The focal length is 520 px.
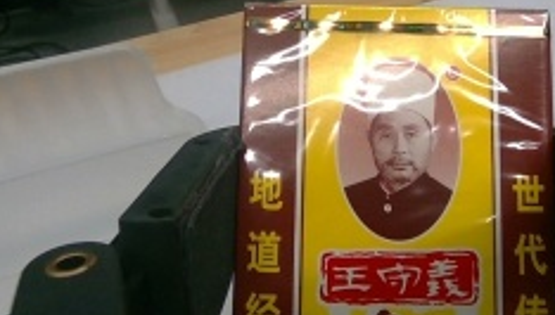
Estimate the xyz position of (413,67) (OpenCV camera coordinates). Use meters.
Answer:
(0.024, -0.016, 0.089)

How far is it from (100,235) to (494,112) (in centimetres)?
23.3

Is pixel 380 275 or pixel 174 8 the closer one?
pixel 380 275

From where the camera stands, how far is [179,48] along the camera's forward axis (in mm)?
438

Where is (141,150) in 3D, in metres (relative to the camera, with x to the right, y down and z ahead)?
(-0.062, -0.004, 0.248)

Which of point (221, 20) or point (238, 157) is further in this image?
point (221, 20)

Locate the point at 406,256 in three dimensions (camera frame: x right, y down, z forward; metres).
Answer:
(0.021, 0.017, 0.084)

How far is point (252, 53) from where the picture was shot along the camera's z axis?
0.093m

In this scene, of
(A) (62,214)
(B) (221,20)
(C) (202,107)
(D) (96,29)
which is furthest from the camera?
(D) (96,29)

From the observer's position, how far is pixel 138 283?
0.069 metres

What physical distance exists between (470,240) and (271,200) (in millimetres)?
34

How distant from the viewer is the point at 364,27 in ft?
0.299

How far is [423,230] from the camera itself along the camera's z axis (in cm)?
8.4

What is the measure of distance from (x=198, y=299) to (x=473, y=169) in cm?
4.9

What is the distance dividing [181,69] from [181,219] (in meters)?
0.337

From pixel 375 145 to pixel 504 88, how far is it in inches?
0.99

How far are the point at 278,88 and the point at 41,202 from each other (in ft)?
0.641

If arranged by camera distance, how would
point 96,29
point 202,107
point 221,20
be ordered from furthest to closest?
point 96,29 > point 221,20 > point 202,107

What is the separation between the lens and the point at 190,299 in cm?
7.0

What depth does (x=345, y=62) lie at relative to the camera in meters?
0.091

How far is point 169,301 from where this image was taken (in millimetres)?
71

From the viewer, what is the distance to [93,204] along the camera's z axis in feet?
0.857

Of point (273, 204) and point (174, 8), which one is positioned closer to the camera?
point (273, 204)
